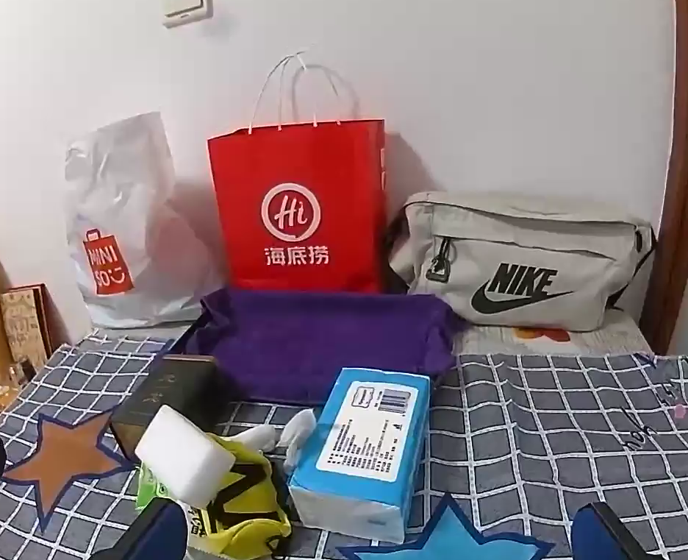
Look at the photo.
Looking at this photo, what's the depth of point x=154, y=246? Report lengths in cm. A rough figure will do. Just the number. 60
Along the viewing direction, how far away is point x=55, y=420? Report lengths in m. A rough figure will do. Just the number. 0.47
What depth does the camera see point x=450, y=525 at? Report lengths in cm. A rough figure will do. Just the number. 32
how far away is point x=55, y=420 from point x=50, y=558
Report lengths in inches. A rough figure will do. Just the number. 8
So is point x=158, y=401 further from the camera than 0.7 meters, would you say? No
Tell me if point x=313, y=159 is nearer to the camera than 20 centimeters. No
